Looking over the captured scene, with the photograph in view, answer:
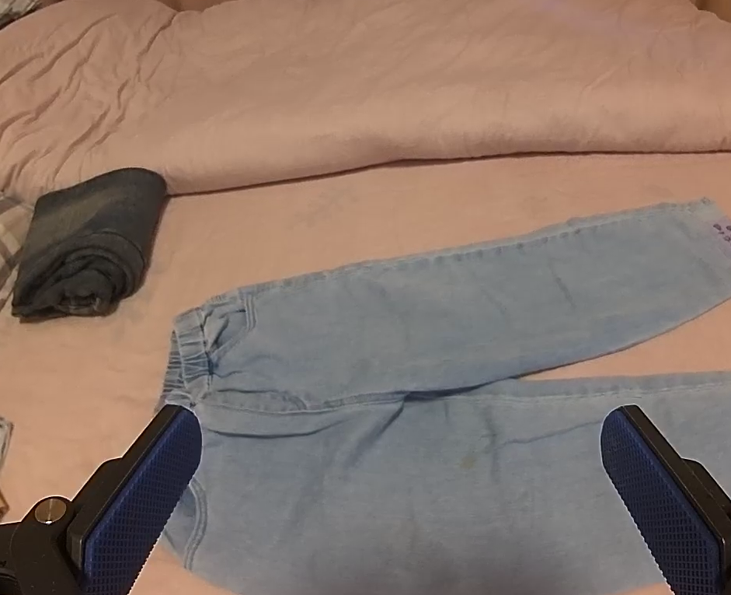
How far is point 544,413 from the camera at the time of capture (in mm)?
369

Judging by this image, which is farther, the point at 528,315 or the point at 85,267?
the point at 85,267

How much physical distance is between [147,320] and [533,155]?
1.762ft

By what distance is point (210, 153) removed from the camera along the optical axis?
63.4cm

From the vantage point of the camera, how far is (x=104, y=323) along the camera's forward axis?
1.719 feet

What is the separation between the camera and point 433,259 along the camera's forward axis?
0.510 metres

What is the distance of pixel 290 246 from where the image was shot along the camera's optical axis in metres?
0.563

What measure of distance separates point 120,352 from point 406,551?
36.9 cm

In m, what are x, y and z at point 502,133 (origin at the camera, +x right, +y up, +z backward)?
(0.178, 0.214, -0.586)

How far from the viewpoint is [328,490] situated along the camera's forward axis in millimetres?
357

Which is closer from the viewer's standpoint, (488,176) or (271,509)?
(271,509)

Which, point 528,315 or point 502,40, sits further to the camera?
point 502,40

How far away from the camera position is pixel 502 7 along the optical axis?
2.746 feet

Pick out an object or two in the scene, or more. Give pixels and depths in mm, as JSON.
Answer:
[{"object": "folded dark denim garment", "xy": [95, 243], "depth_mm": 508}, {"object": "pink bed sheet", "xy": [484, 219], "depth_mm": 542}, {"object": "rumpled pink duvet", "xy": [391, 79], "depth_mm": 662}]

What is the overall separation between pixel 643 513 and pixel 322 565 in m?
0.293

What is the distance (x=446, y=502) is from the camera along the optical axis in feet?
1.105

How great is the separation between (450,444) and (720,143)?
0.591 m

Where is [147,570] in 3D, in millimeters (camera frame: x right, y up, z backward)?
(-183, -227, -323)
